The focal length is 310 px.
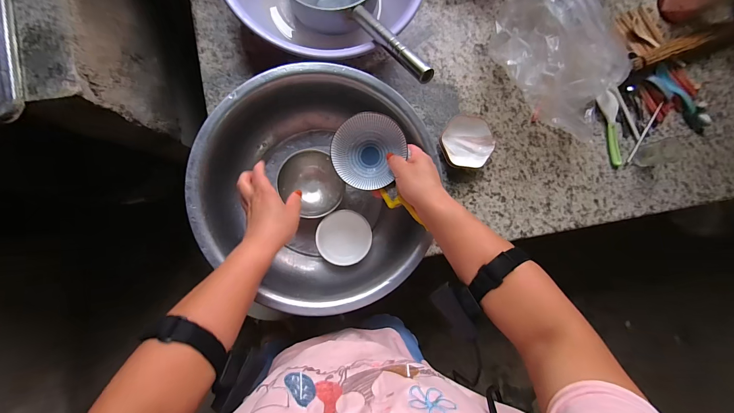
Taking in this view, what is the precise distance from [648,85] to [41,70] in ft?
3.618

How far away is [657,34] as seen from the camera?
68.6 cm

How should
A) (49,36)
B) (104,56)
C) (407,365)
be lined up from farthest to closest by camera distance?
(104,56), (49,36), (407,365)

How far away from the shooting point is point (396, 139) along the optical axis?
1.537 ft

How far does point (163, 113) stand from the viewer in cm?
69.7

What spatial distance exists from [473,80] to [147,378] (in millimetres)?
683

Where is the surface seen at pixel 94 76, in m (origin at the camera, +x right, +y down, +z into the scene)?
(-0.432, -0.206, 0.496)

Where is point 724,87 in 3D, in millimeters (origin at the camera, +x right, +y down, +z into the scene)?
(809, -268, 706)

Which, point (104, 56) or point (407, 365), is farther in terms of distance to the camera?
point (104, 56)

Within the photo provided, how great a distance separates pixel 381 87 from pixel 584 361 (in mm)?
432

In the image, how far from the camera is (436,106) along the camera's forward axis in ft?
2.042

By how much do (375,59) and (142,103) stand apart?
1.515 feet

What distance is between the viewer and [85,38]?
1.604ft

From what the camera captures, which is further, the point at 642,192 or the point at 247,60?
the point at 642,192

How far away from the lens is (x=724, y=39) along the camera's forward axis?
678 millimetres

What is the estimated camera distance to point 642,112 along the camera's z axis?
26.53 inches

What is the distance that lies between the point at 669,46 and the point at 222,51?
89.1cm

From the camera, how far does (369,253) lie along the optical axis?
22.03 inches

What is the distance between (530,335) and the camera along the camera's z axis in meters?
0.326

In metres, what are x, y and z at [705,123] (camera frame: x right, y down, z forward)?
(0.748, -0.184, 0.690)

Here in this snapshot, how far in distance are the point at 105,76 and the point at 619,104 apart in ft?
3.210

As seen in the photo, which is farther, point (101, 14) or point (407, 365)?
point (101, 14)

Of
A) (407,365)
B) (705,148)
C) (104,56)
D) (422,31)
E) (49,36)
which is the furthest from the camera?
(705,148)
